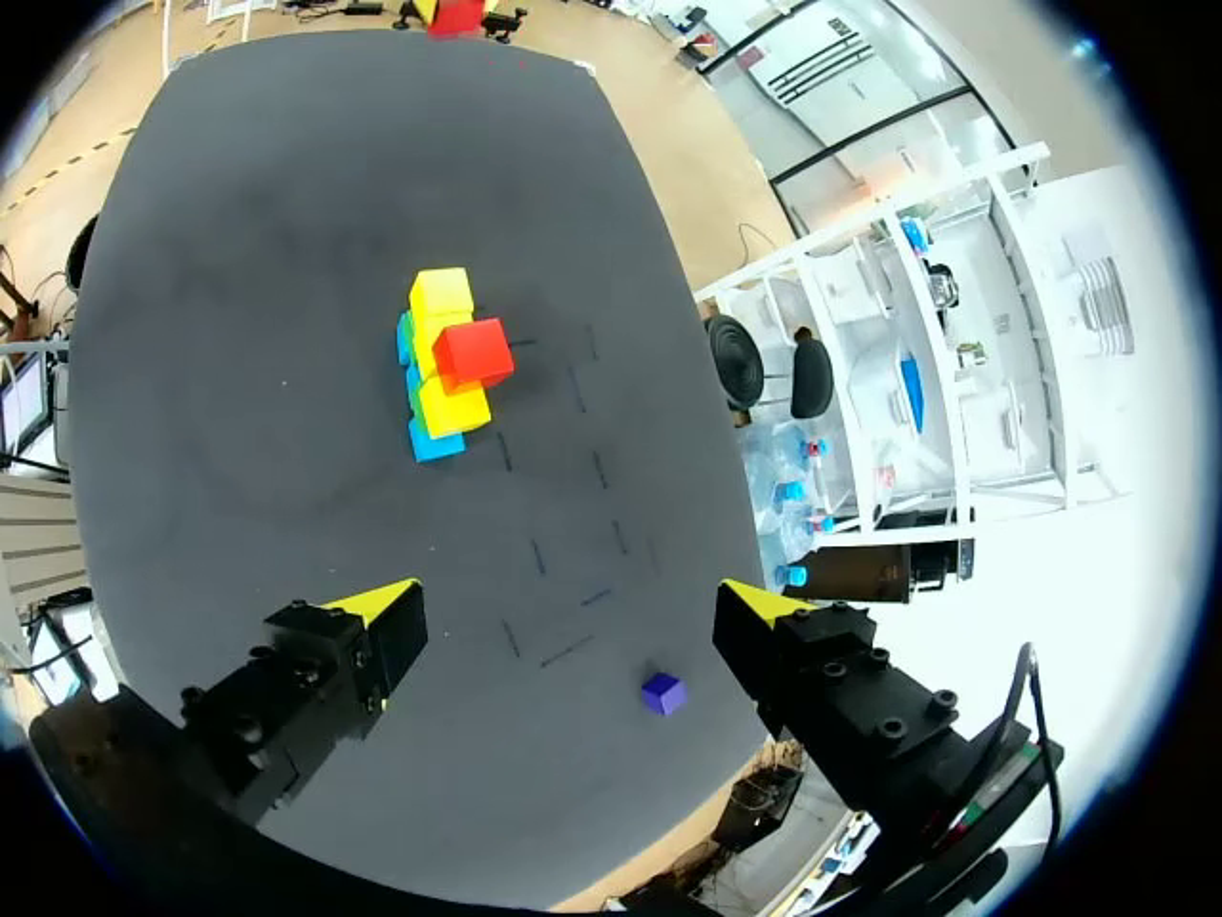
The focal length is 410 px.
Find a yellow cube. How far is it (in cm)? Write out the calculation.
Pixel: (461, 411)
Endpoints: (423, 409), (483, 395)
Apparent size = sqrt((483 - 423)^2 + (409 - 395)^2) = 62 px
True size: about 3.4 cm
Distance from the camera = focal length * true size / apparent size = 410 * 3.4 / 62 = 22.5 cm
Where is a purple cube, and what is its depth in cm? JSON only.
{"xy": [663, 692], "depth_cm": 33.5}
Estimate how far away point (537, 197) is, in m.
0.367
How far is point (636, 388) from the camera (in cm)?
39.8
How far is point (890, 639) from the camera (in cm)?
149.3
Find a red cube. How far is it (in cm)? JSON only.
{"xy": [472, 354], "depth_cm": 18.8}
